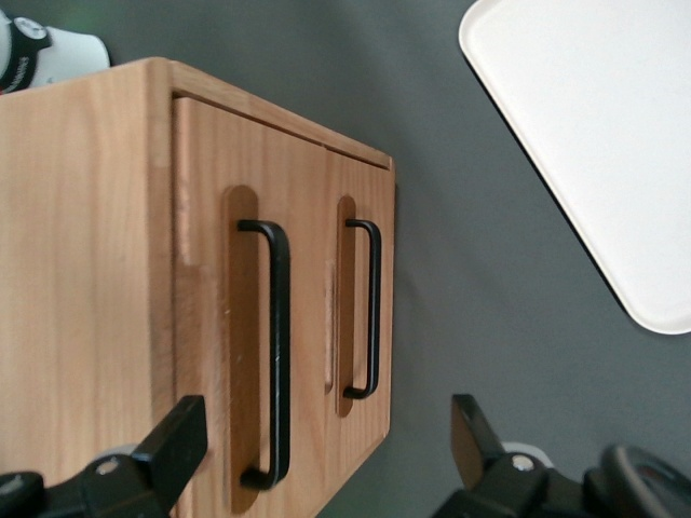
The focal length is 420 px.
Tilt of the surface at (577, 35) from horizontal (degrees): 1
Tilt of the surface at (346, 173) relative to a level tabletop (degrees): 88
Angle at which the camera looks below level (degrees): 61
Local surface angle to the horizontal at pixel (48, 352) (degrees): 1
